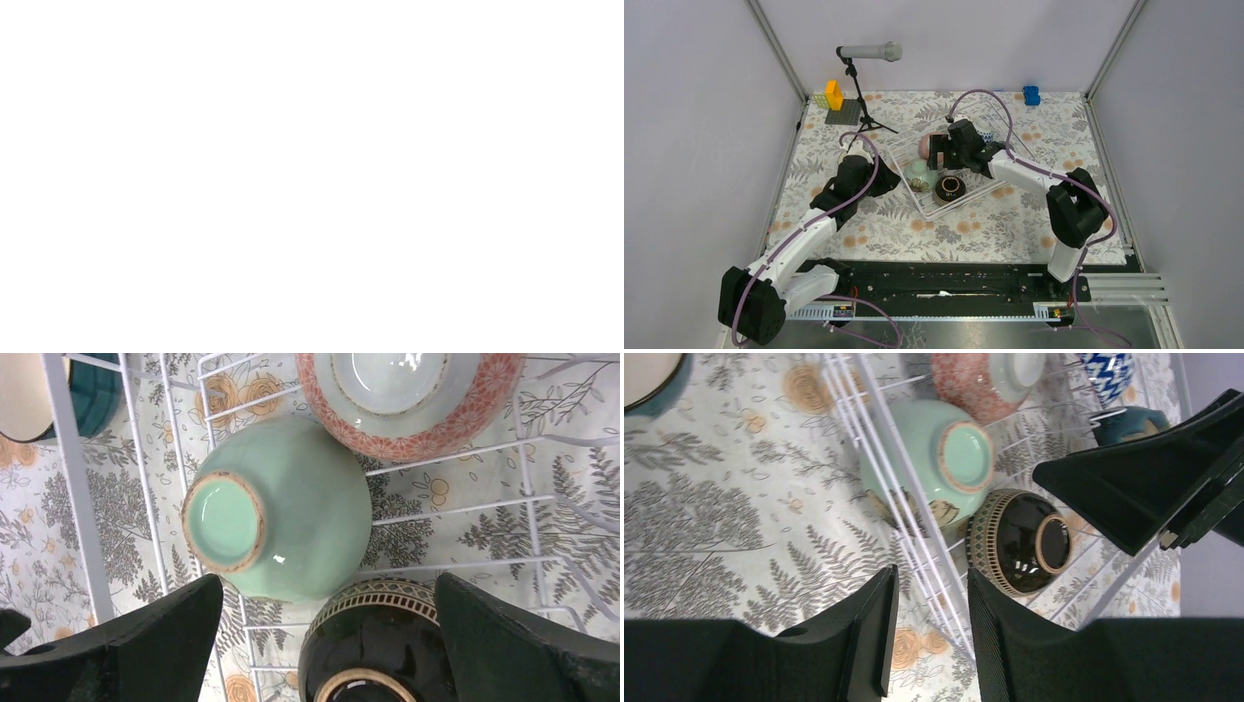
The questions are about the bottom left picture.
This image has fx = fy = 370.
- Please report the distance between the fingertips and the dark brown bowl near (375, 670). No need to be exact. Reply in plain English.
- About 0.05 m from the dark brown bowl near (375, 670).
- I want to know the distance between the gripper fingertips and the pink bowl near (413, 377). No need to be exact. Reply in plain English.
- roughly 0.09 m
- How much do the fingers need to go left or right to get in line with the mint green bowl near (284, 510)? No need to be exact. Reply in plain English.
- Looks like 0.02 m to the left.
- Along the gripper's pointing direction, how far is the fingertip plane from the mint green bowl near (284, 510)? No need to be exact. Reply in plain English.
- Roughly 0.04 m ahead of the tips.
